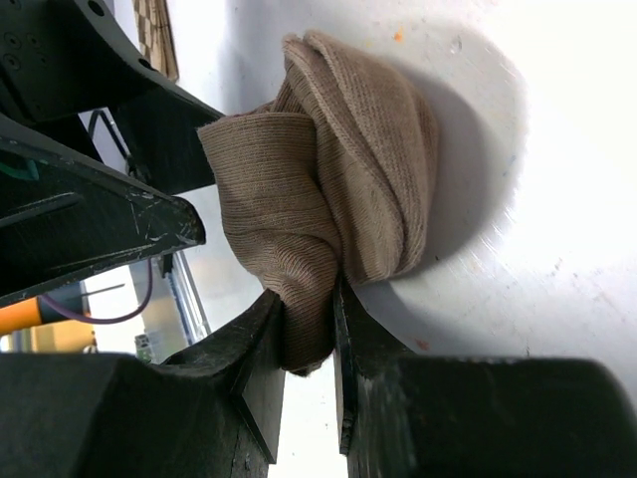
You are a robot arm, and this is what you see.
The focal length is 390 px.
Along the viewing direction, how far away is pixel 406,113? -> 9.5 cm
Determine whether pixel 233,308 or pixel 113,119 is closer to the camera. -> Pixel 113,119
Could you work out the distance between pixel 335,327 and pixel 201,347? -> 3.1 cm
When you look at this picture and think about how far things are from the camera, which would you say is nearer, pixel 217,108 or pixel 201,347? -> Pixel 201,347
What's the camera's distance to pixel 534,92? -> 8.0 cm
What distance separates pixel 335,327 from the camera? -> 9.4 cm
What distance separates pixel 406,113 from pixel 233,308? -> 23.1 cm
